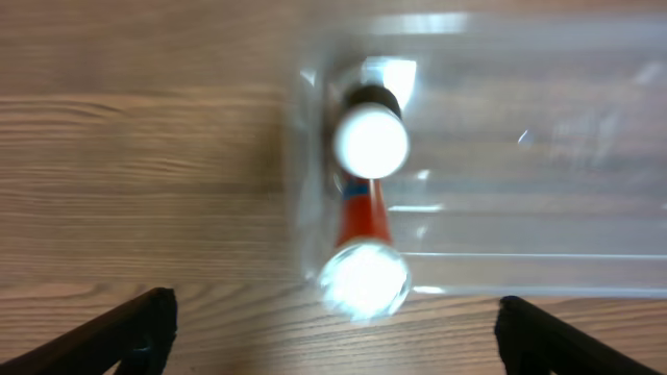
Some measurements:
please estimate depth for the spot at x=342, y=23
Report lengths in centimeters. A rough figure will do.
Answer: ~23 centimeters.
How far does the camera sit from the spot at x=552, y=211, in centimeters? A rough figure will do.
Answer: ~27 centimeters.
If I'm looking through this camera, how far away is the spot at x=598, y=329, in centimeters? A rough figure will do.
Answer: ~30 centimeters.
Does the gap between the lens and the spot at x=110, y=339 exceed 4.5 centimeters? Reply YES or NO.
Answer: YES.
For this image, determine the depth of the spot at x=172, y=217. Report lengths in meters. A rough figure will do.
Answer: ~0.28 meters.
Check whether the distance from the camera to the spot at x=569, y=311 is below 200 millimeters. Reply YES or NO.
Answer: NO.
